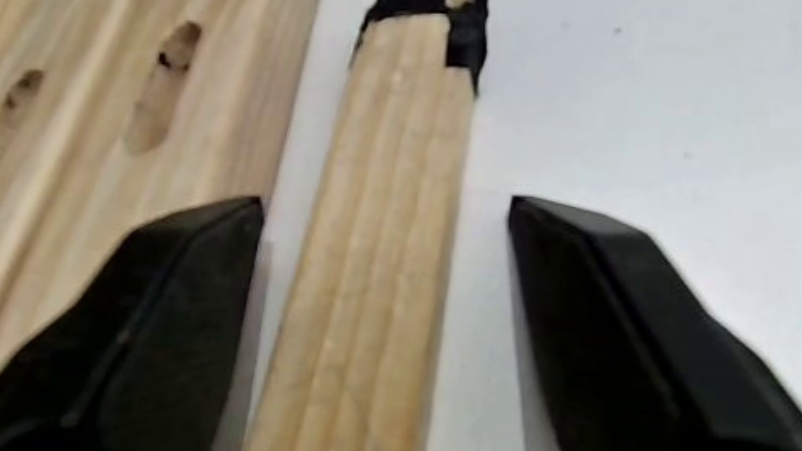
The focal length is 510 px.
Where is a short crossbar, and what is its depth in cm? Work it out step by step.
Position in the image: (372, 272)
Endpoints: (296, 273), (445, 295)
Size in pixels = sqrt((445 - 296)**2 + (295 - 273)**2) = 151 px
Physical size ~ 2.7 cm
Depth = focal length * physical size / size in pixels = 510 * 2.7 / 151 = 9.1 cm
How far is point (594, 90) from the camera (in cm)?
10.4
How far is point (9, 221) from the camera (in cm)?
10.7
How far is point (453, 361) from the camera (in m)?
0.092
